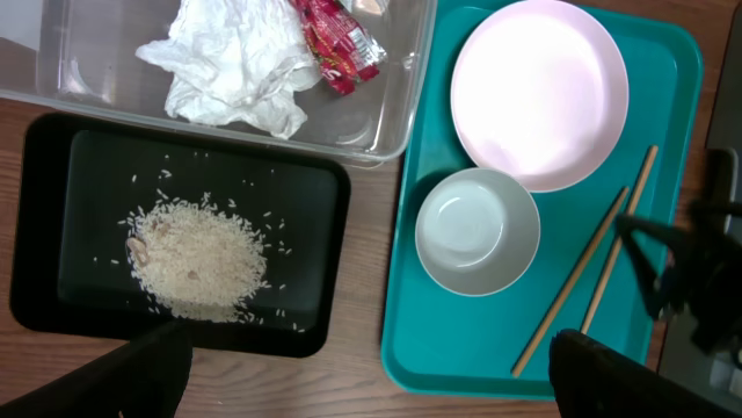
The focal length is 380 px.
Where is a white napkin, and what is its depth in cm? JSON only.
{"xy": [235, 53], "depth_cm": 33.0}
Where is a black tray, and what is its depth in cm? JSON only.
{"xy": [75, 294], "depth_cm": 36.0}
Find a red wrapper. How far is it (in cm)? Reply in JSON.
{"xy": [349, 52], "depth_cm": 34.0}
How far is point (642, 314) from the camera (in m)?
0.420
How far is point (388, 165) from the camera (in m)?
0.383
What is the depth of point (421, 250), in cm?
37.0
